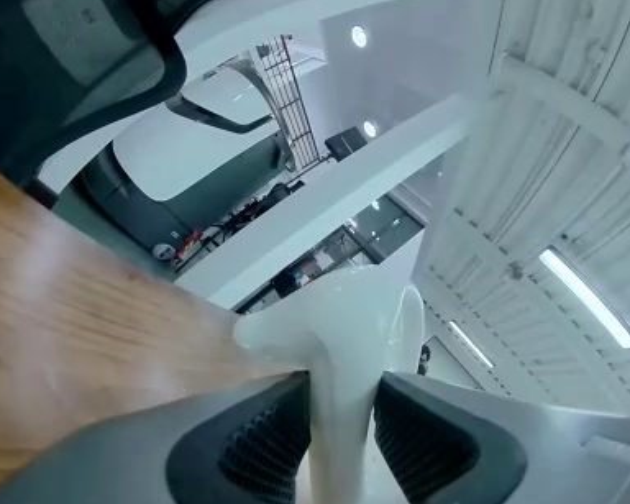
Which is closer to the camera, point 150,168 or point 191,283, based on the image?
point 150,168

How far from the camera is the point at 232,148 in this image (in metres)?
1.215

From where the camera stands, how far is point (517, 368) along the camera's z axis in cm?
326.2

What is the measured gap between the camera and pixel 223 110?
1113 mm

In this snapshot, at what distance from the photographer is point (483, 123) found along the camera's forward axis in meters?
1.599

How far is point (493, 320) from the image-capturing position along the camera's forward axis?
3.304m

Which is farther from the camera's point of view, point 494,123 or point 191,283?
point 494,123

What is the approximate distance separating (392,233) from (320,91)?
14.778ft

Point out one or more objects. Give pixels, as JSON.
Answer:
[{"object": "white ribbed ceiling", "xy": [604, 35]}, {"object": "black swivel office chair", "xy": [46, 18]}]

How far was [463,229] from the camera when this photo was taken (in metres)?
2.773

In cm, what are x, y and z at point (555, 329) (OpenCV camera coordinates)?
(279.6, 91.2, 206.7)

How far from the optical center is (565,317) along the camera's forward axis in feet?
6.318

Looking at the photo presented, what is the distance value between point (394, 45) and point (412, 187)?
3536mm

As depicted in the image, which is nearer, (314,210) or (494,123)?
(314,210)

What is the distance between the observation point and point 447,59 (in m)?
3.374

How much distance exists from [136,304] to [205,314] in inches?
7.48

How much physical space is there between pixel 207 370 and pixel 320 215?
39.42 inches

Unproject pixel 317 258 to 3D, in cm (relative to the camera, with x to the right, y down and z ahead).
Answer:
(6.6, 18.8, 709.5)
